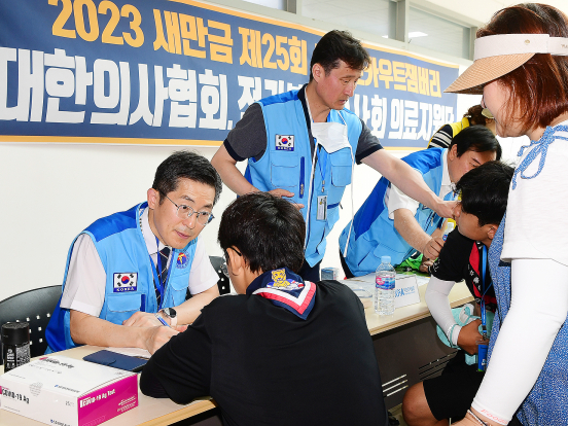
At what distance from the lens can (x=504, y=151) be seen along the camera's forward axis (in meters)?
6.38

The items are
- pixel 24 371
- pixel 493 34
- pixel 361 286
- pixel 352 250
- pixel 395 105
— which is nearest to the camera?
pixel 493 34

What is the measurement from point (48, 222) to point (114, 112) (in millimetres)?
674

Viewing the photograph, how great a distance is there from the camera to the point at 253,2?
357 cm

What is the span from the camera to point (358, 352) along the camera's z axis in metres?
1.10

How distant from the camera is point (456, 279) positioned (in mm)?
1913

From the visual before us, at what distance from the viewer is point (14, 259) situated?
259 cm

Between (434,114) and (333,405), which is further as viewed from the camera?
(434,114)

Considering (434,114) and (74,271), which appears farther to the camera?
(434,114)

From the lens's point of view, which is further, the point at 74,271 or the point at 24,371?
the point at 74,271

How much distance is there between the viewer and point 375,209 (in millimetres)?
2531

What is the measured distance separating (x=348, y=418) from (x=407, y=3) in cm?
453

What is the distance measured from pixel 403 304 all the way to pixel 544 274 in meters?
1.35

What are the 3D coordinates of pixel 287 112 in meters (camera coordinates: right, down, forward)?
(0.02, -0.47, 2.37)

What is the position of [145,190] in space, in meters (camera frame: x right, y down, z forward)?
(-0.83, -0.13, 3.07)

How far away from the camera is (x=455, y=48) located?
5638 millimetres

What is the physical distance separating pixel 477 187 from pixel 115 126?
1948mm

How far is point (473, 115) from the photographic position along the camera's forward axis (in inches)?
118

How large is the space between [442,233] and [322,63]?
1251mm

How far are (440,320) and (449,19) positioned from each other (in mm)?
4462

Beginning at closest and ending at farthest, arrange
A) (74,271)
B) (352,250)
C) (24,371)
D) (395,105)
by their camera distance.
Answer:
(24,371)
(74,271)
(352,250)
(395,105)

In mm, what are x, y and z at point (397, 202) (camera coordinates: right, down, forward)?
(534, -51, 2387)

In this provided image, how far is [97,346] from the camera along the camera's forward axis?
1543 millimetres
